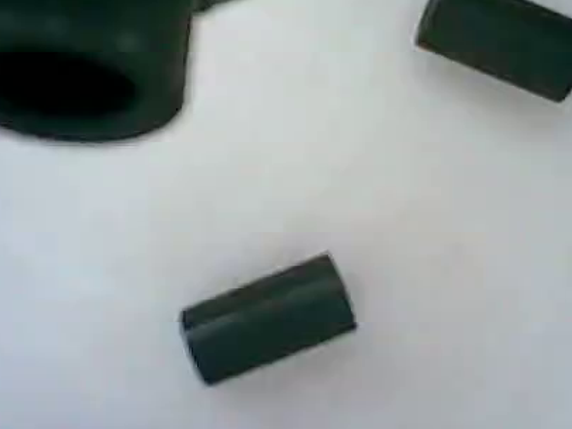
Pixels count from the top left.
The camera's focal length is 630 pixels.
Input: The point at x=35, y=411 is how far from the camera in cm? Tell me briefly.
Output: Close to 30.4 centimetres.
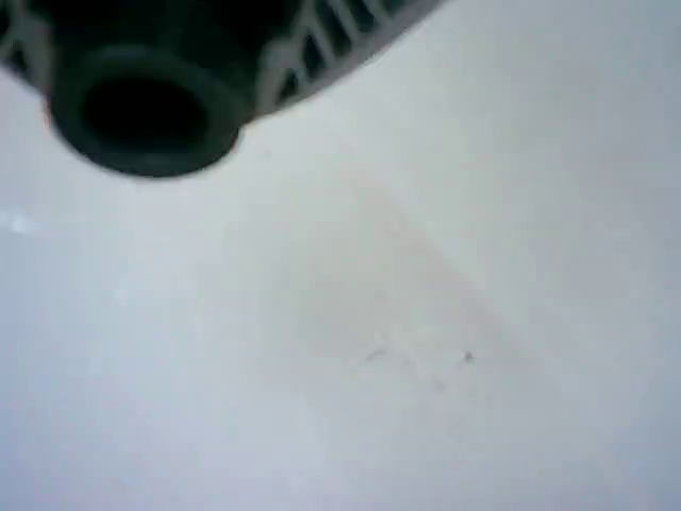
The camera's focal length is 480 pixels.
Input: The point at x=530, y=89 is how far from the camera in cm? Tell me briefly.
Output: Close to 20.0 centimetres.
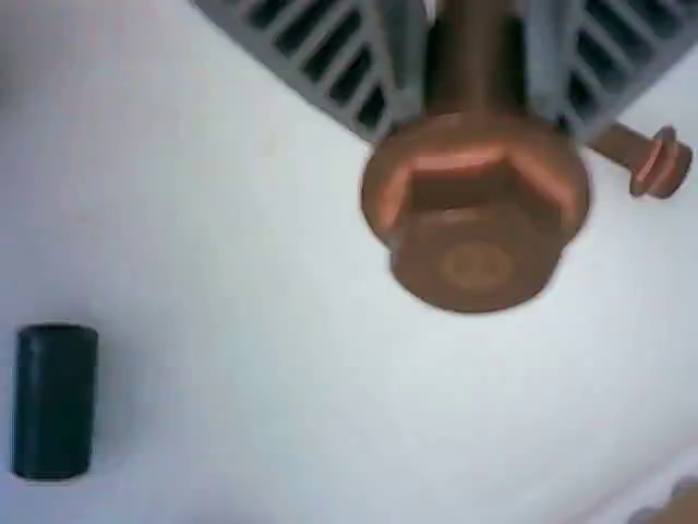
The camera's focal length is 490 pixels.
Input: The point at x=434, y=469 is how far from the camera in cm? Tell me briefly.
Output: Close to 25.1 centimetres.
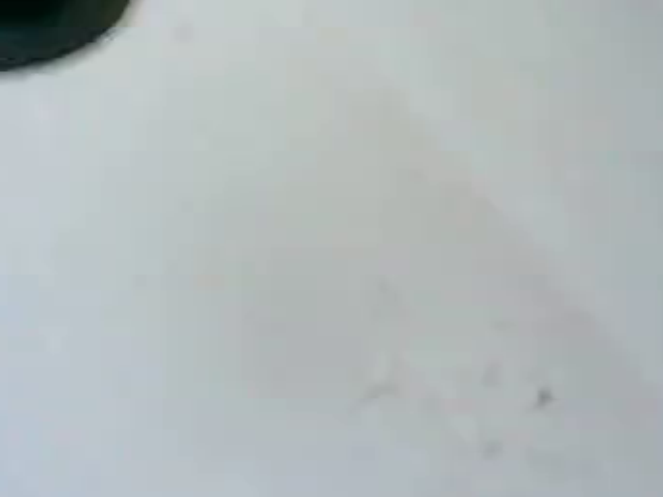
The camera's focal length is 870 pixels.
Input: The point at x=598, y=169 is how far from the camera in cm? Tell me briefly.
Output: Close to 21.3 centimetres.
